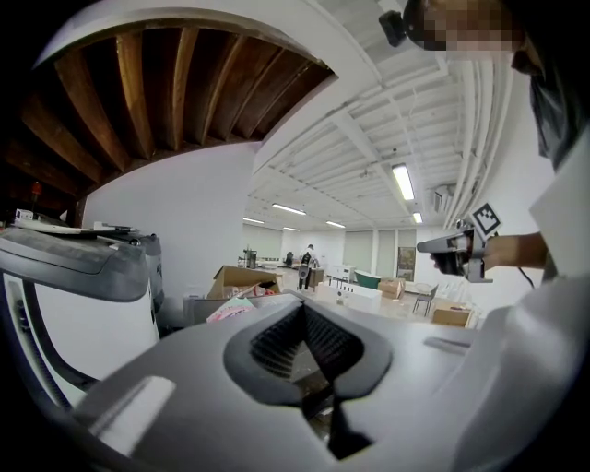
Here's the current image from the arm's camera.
3D dist the spot at <344, 288> to the spot at <346, 150> (m) ... 2.8
less depth (the spot at <216, 242> vs the spot at <372, 304>) ... spot at <216, 242>
depth difference (the spot at <344, 288> farther than the spot at <336, 174>) (m) ... 0.7
the spot at <336, 220> camera range (m) ... 5.3
distance from the spot at <192, 218> to the spot at <216, 242> (m) ... 0.3
